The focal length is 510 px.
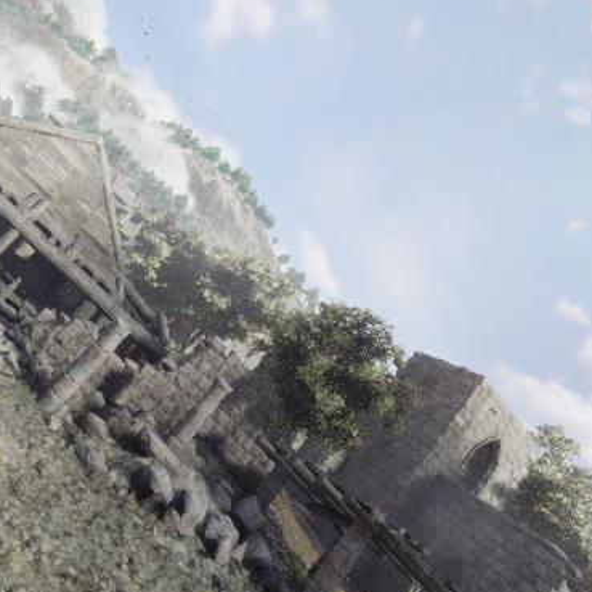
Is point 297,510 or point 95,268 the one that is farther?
point 297,510

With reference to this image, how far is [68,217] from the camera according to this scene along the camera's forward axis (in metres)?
18.3

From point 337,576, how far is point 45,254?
12.3 meters

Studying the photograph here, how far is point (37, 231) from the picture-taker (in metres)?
15.8

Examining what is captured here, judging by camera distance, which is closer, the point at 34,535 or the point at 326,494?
the point at 34,535

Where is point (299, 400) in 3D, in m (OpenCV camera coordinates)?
(-0.05, 3.66, 19.51)

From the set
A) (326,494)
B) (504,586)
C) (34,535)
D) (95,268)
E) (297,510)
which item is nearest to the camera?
(34,535)

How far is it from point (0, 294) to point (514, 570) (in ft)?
66.0

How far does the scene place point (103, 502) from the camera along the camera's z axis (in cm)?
1067

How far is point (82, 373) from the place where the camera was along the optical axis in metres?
12.5

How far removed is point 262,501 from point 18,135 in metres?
14.9

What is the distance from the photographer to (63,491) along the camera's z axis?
9.84 metres

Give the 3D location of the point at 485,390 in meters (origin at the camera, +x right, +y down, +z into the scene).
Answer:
(8.29, 4.06, 25.63)

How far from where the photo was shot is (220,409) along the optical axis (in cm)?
1783

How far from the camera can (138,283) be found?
32.1 metres

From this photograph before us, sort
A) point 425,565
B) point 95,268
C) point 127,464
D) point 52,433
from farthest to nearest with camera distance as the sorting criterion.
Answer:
point 95,268
point 425,565
point 127,464
point 52,433

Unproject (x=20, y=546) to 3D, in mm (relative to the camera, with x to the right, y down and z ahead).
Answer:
(-4250, 3789, 7822)

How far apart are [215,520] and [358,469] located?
1448 cm

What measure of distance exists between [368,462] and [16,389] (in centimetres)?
1795

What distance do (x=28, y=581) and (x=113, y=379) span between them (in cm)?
859

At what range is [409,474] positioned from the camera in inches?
957

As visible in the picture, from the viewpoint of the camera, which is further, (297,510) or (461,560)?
(297,510)

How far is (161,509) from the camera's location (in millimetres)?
11555
